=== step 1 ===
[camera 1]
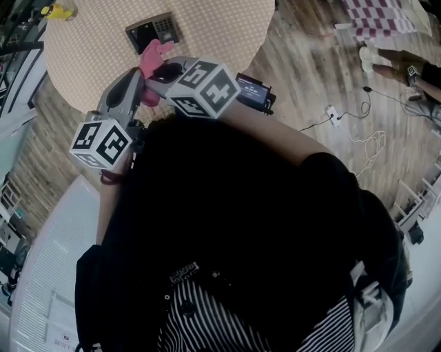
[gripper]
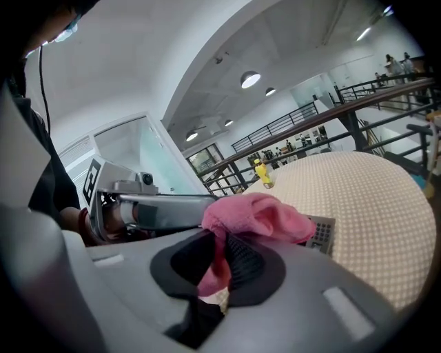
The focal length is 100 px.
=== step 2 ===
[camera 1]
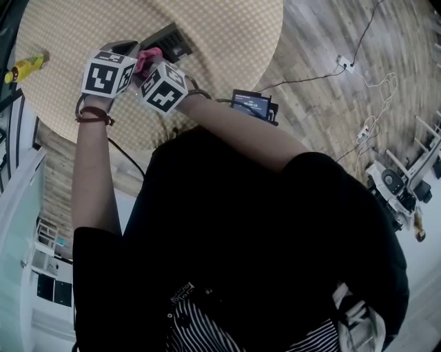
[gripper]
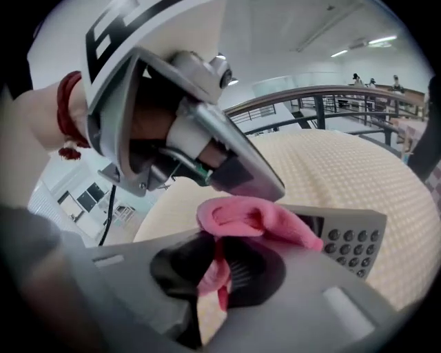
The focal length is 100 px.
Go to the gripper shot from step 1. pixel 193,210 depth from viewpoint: 0.10 meters
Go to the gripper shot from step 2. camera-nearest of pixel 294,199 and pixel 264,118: Pixel 294,199
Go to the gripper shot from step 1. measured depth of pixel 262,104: 5.65 meters
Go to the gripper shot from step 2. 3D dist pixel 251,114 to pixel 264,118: 1.07 meters
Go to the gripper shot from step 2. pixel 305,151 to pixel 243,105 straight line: 0.61 meters
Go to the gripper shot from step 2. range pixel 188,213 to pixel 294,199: 0.31 meters
